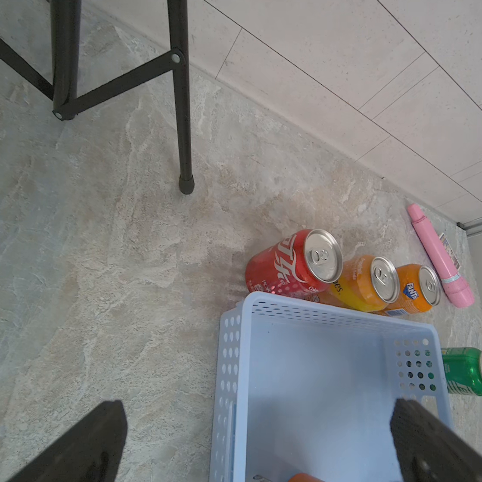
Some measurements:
Q: Going by the photo, to move the orange can at 420,294 to where the light-blue perforated plastic basket at 316,366 is, would you go right or left?
A: left
Q: From the viewpoint of the camera, is the red can at 296,269 to the right or left of the orange can at 420,294?
A: left
Q: To get the green can at 471,374 to the horizontal middle of the wrist-camera image, which way does it need to be moved sideways?
A: left
